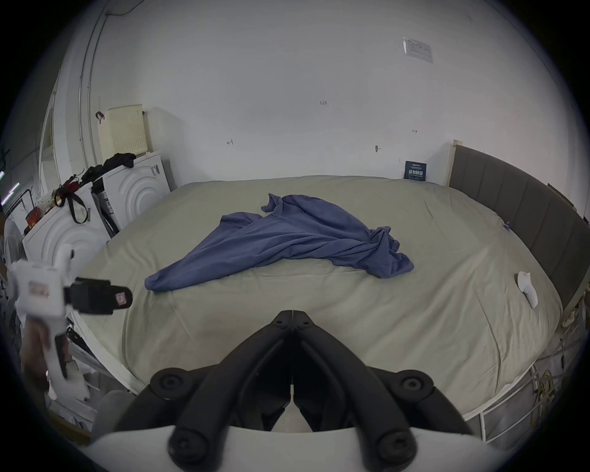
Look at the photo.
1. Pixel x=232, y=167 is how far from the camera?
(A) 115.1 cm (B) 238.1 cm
A
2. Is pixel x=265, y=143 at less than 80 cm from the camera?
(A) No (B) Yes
A
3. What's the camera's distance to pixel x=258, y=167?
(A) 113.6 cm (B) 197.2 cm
A
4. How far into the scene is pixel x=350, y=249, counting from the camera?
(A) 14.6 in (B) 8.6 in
A
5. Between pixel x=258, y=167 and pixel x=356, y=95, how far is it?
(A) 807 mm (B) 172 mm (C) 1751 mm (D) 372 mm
A
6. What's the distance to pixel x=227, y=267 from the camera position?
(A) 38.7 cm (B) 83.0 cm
A
